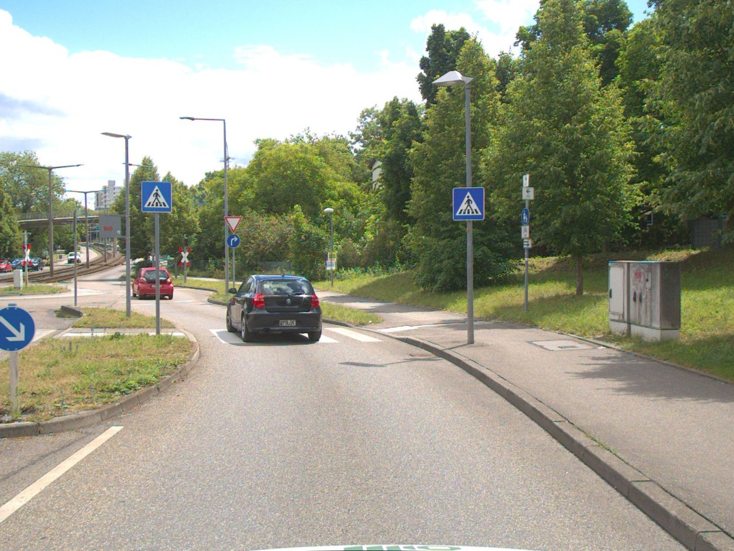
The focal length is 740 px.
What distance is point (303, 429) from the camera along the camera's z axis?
7.26 metres

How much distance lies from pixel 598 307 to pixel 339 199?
46823 millimetres

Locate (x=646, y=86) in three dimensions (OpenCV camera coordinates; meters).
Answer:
(4.85, -3.13, 12.86)

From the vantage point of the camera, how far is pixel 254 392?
9.37m

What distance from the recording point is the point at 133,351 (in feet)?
38.7

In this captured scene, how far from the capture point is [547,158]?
22.3m

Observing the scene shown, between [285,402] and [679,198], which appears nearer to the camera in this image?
[285,402]

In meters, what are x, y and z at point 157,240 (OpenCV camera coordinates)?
(-15.12, -2.42, 53.24)

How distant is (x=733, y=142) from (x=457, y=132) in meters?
15.2

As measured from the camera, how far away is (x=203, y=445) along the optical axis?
656 centimetres

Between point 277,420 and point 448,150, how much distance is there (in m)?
20.3

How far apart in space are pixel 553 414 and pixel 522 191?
13968 millimetres

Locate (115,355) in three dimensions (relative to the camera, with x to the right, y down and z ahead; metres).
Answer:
(-3.93, 1.19, 11.58)

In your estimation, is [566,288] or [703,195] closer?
[703,195]

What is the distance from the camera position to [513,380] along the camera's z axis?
384 inches

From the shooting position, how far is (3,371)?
1001cm

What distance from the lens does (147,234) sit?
6075cm

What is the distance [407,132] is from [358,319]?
47.4 ft

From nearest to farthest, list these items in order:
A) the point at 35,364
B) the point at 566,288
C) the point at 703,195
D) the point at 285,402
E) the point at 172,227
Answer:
1. the point at 285,402
2. the point at 35,364
3. the point at 703,195
4. the point at 566,288
5. the point at 172,227

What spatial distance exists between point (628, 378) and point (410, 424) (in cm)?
356

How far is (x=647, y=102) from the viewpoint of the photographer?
41.9 ft

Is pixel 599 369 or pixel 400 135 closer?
pixel 599 369

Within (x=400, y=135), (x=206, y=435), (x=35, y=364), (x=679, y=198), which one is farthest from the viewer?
(x=400, y=135)
